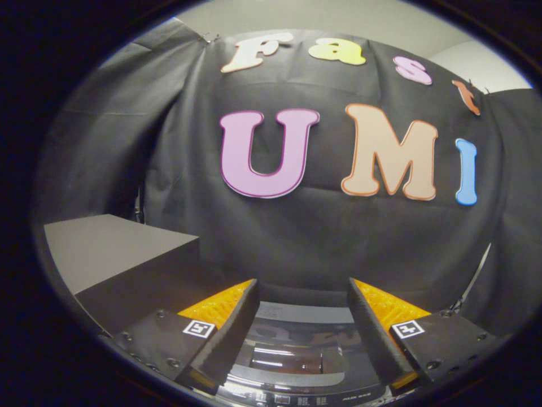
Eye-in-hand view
[INFO] the black cloth wall located at x=305, y=237 depth (from camera) (cm): 50.9
[INFO] dist the black cloth wall located at x=305, y=237 to the spot at x=339, y=200 (cm): 15.2
[INFO] additional distance the spot at x=247, y=262 beyond the spot at x=332, y=86 (cm): 14.3
[INFO] distance from camera to the spot at x=339, y=200 (cm): 46.5
[INFO] distance between the spot at x=451, y=169 and the spot at x=332, y=86 (cm): 49.2
[INFO] more remote of the spot at x=451, y=169 and the spot at x=230, y=87: spot at x=230, y=87
[INFO] depth reading for the spot at x=432, y=117 (cm): 36.4
[INFO] Distance (the spot at x=230, y=87, the spot at x=247, y=262) (cm): 68.0
